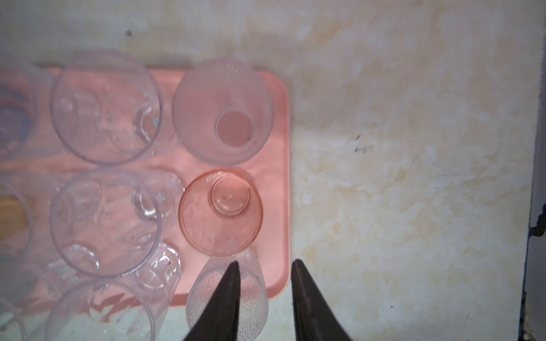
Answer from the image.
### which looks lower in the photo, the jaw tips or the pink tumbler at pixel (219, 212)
the jaw tips

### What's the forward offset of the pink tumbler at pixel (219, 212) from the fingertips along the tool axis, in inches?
5.2

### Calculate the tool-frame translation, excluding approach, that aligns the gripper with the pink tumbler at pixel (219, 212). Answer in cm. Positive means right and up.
(-5.7, -7.8)

